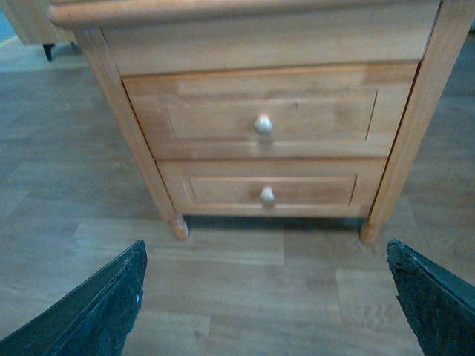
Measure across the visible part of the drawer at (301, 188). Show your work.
Real size ≈ 37.0 cm
Opposite edges: (167, 188), (376, 188)
Size in the image = 376 - 167 = 209 px
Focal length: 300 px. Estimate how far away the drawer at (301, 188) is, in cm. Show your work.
Distance = focal length × real size / size in the image = 300 × 37.0 / 209 = 53.1 cm
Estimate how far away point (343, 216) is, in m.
0.563
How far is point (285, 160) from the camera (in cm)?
46.8
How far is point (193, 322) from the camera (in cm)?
55.2
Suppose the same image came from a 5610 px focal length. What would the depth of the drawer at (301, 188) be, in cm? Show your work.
Distance = focal length × real size / size in the image = 5610 × 37.0 / 209 = 993.2 cm
